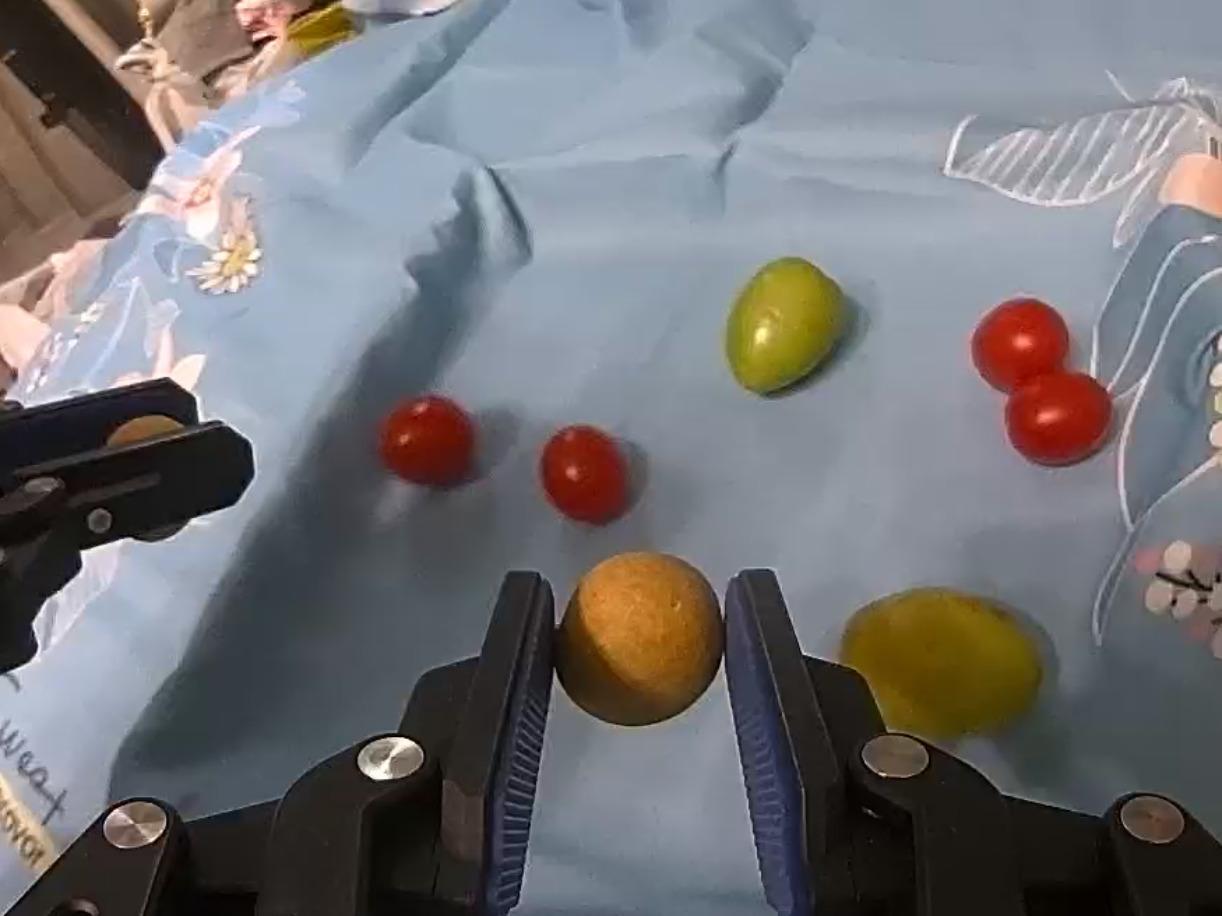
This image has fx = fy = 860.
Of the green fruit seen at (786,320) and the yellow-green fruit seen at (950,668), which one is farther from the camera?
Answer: The green fruit is the farther one.
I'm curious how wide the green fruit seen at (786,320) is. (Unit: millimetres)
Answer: I'd estimate 43 mm.
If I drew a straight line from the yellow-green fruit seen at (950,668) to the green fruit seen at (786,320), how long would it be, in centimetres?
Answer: Straight line: 12.1 cm.
